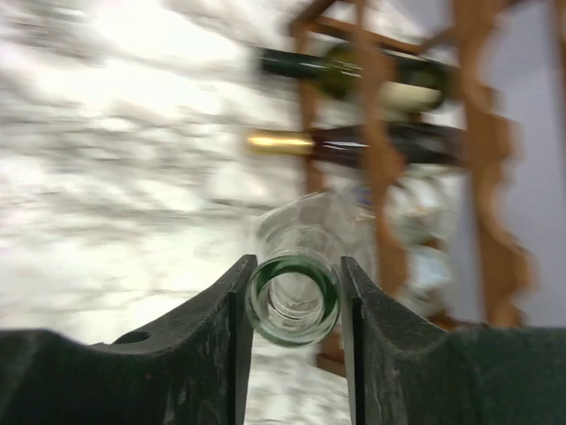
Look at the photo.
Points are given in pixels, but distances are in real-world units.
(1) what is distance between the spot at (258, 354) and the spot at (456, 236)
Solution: roughly 40.0 centimetres
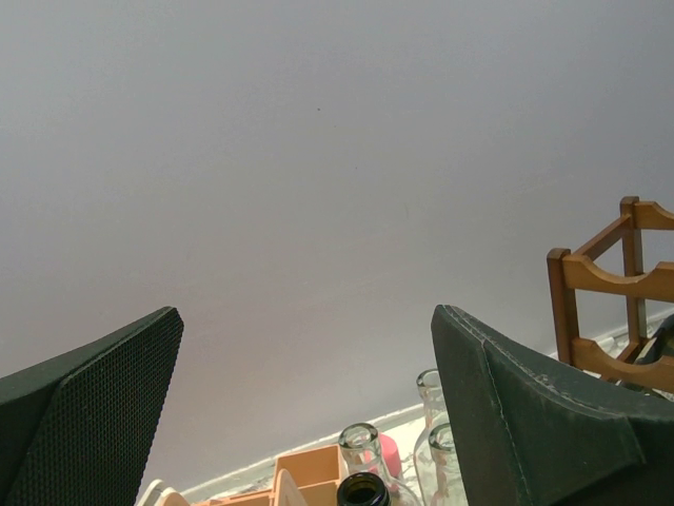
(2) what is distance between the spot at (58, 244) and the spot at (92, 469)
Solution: roughly 57.7 centimetres
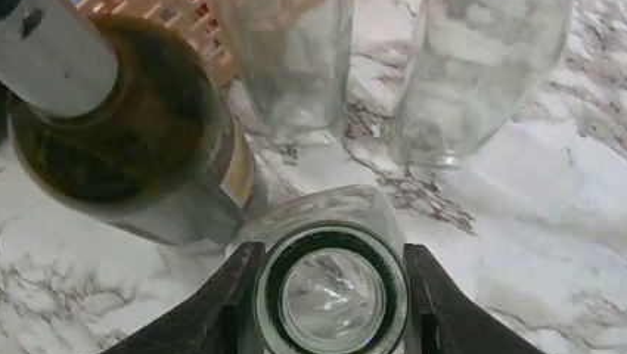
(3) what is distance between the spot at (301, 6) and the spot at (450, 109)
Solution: roughly 9.7 centimetres
